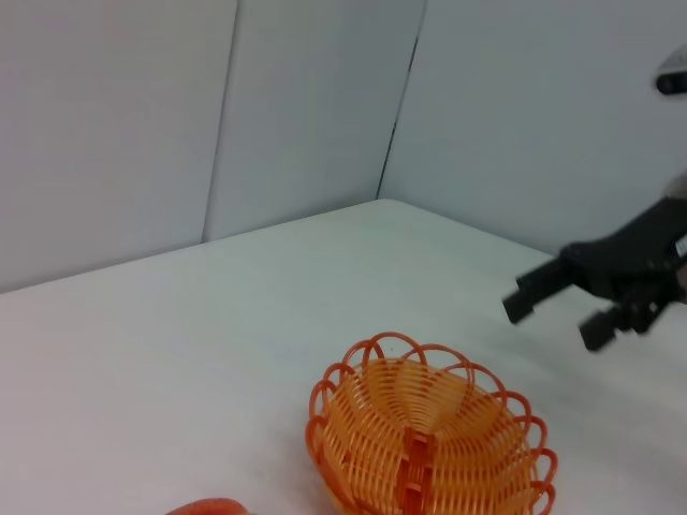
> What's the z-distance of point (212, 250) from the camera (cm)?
About 60.3 cm.
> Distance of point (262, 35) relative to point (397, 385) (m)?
About 0.349 m.
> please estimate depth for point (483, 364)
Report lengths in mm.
About 512 mm.
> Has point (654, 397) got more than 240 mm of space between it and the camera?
Yes.
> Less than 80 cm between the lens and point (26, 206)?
Yes.
